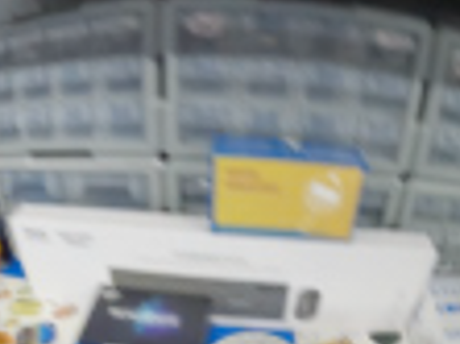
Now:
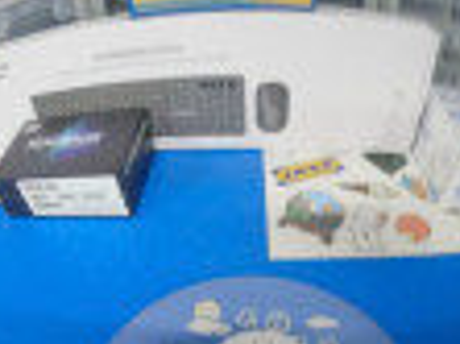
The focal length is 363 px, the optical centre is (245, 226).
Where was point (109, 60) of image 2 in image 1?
[187, 258]
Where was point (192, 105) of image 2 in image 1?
[246, 298]
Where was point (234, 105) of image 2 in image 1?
[278, 301]
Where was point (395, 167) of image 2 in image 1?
[392, 343]
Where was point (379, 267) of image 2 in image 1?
out of view
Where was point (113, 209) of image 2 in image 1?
out of view
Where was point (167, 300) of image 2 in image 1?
out of view
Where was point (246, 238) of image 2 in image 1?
out of view
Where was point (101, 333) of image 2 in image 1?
out of view
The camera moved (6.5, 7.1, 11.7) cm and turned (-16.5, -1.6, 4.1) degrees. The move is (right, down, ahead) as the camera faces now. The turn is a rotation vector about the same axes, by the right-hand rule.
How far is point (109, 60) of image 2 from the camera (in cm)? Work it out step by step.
Match in image 1: (187, 258)
Lens distortion: too large to triangulate
Depth by eye ≈ 28.1 cm
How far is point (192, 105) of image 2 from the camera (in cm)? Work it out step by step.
Match in image 1: (246, 298)
Lens distortion: too large to triangulate
Depth by eye ≈ 31.8 cm
